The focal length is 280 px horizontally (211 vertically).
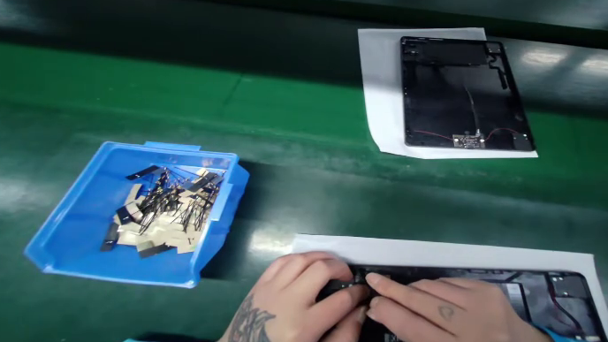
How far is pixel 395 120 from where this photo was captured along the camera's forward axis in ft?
1.073

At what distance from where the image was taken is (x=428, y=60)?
0.355 m

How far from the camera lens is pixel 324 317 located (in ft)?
0.720

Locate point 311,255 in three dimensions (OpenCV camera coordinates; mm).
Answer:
(9, 89, 253)

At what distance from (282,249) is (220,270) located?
0.062m

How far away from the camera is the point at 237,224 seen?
0.314 m

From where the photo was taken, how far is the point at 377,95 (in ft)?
1.113

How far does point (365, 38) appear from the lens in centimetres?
37.4

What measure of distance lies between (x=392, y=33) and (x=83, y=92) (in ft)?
1.447

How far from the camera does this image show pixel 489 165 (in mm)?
298

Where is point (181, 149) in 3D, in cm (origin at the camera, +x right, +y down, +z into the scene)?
(-10.7, -2.9, 27.1)

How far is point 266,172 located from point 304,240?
101 millimetres

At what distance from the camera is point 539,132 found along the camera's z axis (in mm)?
301

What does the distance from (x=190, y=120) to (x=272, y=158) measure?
125mm

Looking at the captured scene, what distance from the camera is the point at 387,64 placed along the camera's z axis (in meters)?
0.358

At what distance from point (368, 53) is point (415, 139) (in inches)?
7.39

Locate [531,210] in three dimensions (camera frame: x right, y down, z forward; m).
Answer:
(0.239, 0.055, 0.276)

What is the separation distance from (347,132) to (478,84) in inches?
8.30
